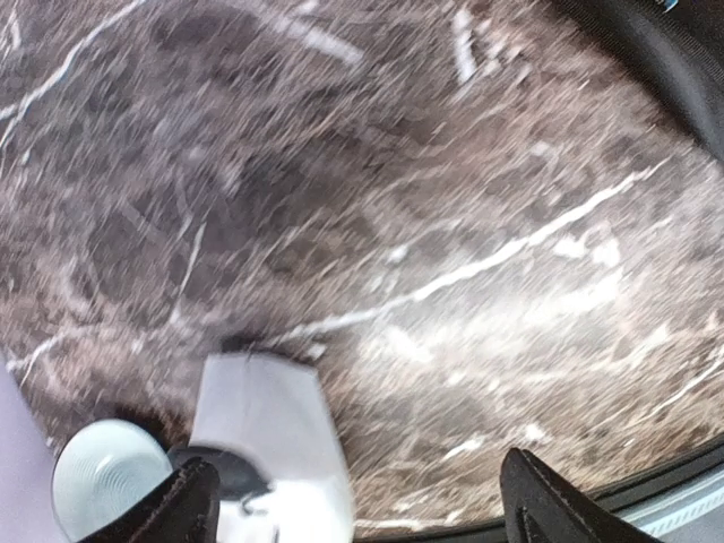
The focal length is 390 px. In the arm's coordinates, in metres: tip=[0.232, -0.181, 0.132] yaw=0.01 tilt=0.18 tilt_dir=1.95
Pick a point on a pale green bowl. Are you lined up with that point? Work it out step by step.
Pale green bowl: pixel (103, 475)
Where the gripper would land: (373, 316)
Gap right in the image ≈ -0.209 m
Gap up in the image ≈ -0.132 m
Image right, in the arm's axes = (cos(yaw), sin(yaw)) = (cos(0.01), sin(0.01)) = (1.000, 0.010)
Image up, in the arm's axes = (-sin(yaw), cos(yaw)) = (-0.010, 1.000)
Move = gap right * image right + gap up * image up = -0.209 * (1.000, 0.010) + (-0.132) * (-0.010, 1.000) = (-0.208, -0.134) m
New position = tip + move = (0.232, -0.181) + (-0.208, -0.134) = (0.024, -0.315) m
Distance to move = sqrt((-0.208)^2 + (-0.134)^2) = 0.247 m
Lined up (within 0.02 m)? 0.247 >= 0.02, so no
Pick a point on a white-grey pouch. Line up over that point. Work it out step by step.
White-grey pouch: pixel (266, 441)
Where the gripper would land: (373, 316)
Gap right in the image ≈ -0.046 m
Gap up in the image ≈ -0.039 m
Image right, in the arm's axes = (cos(yaw), sin(yaw)) = (cos(0.01), sin(0.01)) = (1.000, 0.010)
Image up, in the arm's axes = (-sin(yaw), cos(yaw)) = (-0.010, 1.000)
Move = gap right * image right + gap up * image up = -0.046 * (1.000, 0.010) + (-0.039) * (-0.010, 1.000) = (-0.046, -0.039) m
New position = tip + move = (0.232, -0.181) + (-0.046, -0.039) = (0.186, -0.220) m
Distance to move = sqrt((-0.046)^2 + (-0.039)^2) = 0.060 m
Lined up to begin with (within 0.02 m)? 0.060 >= 0.02, so no
